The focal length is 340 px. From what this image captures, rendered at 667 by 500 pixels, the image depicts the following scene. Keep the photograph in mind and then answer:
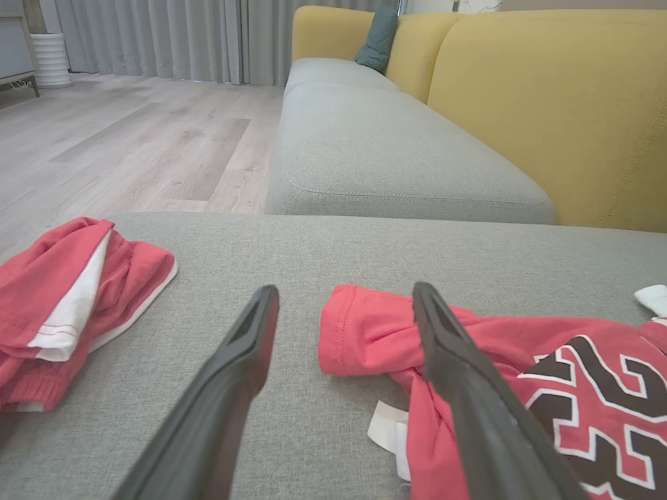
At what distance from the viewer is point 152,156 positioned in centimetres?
156.6

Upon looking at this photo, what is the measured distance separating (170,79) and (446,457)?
390.1cm

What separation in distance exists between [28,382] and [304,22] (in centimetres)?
286.5

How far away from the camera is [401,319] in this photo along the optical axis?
8.97 inches

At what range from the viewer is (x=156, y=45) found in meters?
3.19

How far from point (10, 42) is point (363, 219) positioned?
2.93 meters

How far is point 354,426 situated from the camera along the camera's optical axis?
195 mm

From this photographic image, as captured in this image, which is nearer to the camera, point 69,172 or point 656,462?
point 656,462

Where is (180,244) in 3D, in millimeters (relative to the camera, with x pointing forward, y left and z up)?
(355, 158, 6)

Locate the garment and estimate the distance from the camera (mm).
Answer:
[566, 388], 165 mm

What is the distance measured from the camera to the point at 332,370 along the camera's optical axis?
0.695 feet

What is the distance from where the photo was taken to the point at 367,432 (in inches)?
7.52

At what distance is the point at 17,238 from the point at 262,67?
2983mm

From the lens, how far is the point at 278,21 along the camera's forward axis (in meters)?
3.19

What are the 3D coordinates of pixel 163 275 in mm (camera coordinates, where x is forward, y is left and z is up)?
(296, 147, -22)

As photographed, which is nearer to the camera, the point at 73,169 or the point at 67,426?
the point at 67,426

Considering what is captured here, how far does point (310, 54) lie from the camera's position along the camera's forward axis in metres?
2.55

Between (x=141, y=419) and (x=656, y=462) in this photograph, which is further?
(x=141, y=419)
